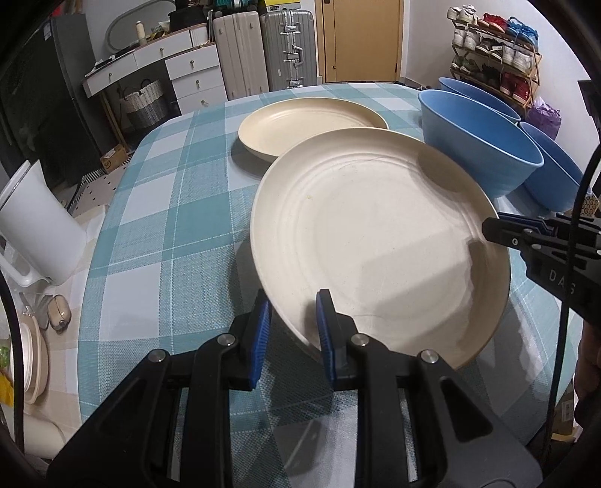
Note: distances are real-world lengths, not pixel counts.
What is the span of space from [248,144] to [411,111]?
325mm

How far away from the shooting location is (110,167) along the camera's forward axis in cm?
118.7

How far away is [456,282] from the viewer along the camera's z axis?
0.455 feet

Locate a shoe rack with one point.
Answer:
[496, 52]

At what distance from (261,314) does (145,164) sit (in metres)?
0.353

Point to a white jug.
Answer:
[37,225]

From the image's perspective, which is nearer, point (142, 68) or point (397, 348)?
point (397, 348)

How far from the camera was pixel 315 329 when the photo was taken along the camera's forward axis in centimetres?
12.1

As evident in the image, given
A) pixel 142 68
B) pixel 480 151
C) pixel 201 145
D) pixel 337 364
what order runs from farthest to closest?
pixel 142 68 > pixel 201 145 > pixel 480 151 > pixel 337 364

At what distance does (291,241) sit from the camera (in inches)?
6.26

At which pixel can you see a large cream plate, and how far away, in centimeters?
(375,240), 16.5 centimeters

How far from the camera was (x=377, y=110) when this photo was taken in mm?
358

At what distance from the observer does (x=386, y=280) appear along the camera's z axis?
148 mm

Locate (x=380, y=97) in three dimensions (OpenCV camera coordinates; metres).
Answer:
(0.182, -0.293, 0.406)

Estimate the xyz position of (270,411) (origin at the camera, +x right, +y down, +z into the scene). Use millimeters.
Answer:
(-15, 110, 111)

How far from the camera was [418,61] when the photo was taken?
1.578 metres

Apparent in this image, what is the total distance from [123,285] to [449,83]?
1.909ft

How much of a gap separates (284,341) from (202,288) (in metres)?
0.078

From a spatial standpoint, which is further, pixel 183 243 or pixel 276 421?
pixel 183 243

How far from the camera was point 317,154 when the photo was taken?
0.191m

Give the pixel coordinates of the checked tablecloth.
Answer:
[169,225]
